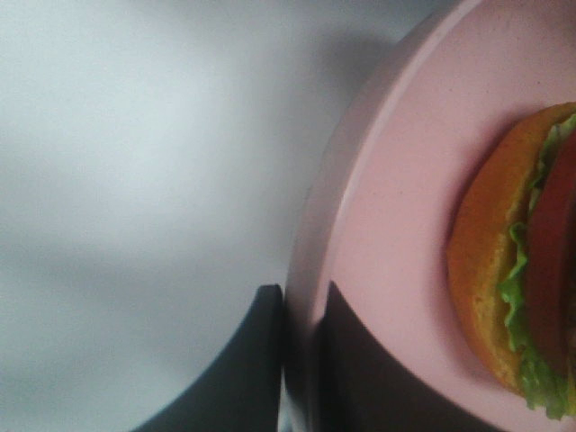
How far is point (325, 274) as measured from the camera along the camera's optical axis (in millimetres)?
92

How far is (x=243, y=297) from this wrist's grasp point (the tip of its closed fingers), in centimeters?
11.3

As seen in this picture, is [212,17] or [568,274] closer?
[568,274]

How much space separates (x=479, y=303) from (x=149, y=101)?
5.40 inches

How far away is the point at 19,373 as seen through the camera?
0.18m

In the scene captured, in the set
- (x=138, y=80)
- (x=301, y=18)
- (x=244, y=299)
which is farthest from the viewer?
(x=244, y=299)

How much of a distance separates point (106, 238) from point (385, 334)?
11.5 centimetres

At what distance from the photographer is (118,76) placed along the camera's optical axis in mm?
166

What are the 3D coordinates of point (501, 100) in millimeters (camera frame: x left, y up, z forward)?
(-71, 33, 152)

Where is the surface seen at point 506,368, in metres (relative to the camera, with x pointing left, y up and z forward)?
(-0.069, -0.053, 0.144)

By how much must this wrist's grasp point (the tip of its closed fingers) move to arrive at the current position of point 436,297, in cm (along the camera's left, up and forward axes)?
(-5.2, -0.3, 3.9)

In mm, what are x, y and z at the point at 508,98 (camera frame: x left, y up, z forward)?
(-74, 34, 153)

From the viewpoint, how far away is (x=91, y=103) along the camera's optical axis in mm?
164

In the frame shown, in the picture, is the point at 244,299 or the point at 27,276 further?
the point at 244,299

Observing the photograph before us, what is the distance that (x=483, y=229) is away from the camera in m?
0.14

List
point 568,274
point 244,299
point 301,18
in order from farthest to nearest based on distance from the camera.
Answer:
point 244,299, point 301,18, point 568,274

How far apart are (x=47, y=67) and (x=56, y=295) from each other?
8.7 cm

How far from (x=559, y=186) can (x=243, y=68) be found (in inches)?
4.88

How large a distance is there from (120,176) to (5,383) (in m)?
0.10

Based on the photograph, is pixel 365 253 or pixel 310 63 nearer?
pixel 365 253

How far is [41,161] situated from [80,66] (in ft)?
0.12

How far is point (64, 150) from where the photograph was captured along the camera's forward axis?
0.540 feet

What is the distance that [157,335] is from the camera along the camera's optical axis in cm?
21.1

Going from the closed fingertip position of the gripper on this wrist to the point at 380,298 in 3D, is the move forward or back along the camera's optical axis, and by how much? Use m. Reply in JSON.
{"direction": "forward", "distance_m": 0.022}

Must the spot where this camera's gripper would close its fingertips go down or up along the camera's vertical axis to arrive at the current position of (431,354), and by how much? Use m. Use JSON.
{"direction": "down", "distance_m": 0.022}

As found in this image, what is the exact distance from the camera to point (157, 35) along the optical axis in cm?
16.8

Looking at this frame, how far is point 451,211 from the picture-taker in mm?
157
